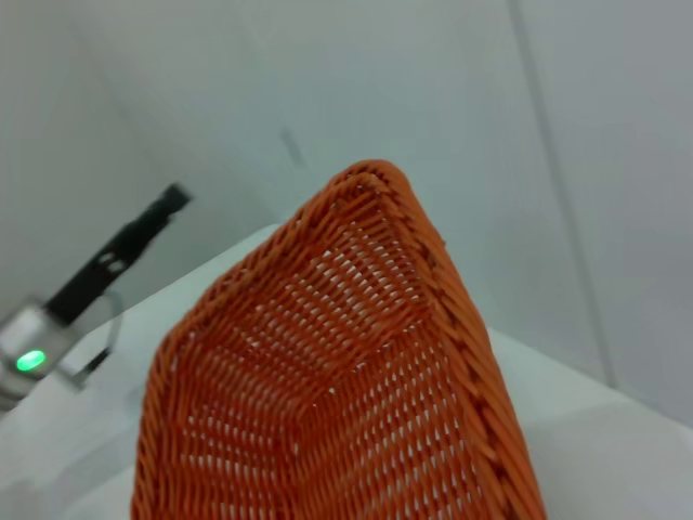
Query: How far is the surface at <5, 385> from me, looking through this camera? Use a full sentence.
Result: The camera depth at the surface at <5, 385> is 603 mm.
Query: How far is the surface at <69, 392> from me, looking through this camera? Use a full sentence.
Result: The camera depth at the surface at <69, 392> is 864 mm.
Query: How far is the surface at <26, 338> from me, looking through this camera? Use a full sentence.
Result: The camera depth at the surface at <26, 338> is 607 mm.
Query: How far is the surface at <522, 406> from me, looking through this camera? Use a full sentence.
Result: The camera depth at the surface at <522, 406> is 534 mm.
